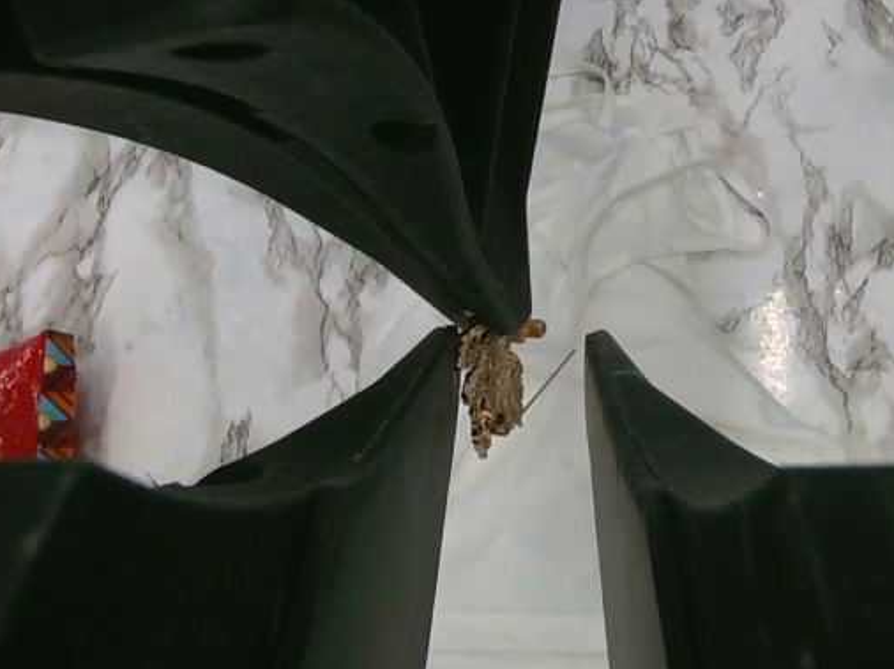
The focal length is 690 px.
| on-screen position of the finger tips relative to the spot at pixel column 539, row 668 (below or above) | above |
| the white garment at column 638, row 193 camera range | 15.4 inches |
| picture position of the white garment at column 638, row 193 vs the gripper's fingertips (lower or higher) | higher |
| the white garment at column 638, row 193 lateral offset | 2.2 inches right |
